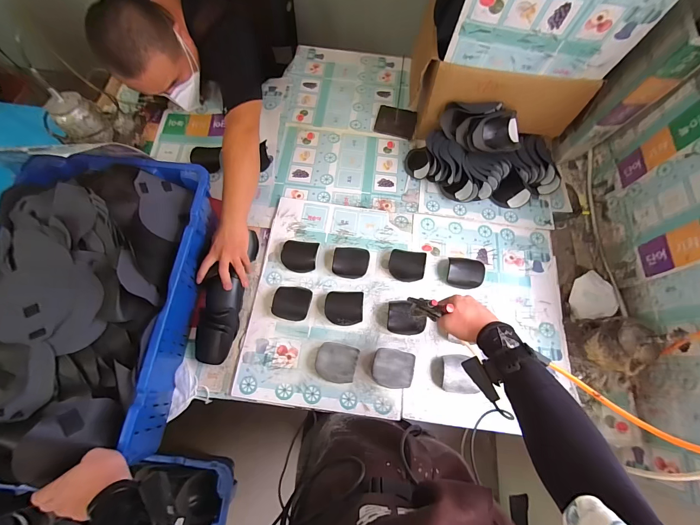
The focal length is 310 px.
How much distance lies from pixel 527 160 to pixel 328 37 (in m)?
1.525

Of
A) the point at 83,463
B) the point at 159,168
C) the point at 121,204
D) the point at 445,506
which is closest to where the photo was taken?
the point at 445,506

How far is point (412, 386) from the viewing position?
2.353ft

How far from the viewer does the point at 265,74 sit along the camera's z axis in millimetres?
1097

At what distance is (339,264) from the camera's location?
0.778 meters

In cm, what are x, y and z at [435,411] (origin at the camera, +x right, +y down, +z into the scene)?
(19.4, 33.7, 69.3)

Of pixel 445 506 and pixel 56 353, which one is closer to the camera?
pixel 445 506

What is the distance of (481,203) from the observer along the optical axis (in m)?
0.912

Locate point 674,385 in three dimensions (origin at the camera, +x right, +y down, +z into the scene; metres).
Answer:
(0.697, 0.265, 0.658)

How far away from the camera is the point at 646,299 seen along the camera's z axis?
73.7 cm

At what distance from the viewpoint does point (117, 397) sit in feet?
1.871

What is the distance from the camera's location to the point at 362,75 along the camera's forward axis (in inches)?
43.53

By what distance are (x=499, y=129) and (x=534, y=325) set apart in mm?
528

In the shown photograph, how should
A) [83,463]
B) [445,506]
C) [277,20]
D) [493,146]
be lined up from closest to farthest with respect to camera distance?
1. [445,506]
2. [83,463]
3. [493,146]
4. [277,20]

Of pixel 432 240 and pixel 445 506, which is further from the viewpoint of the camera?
pixel 432 240

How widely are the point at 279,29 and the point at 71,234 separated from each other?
1.335 meters

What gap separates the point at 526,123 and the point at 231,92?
0.821 meters

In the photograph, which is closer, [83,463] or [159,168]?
[83,463]

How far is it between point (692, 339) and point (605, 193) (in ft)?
1.476

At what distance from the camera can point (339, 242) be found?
2.762ft

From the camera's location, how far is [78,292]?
1.937 ft

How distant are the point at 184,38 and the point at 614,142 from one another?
1.215 metres

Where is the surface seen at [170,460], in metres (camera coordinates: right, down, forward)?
(-0.468, 0.516, 0.802)
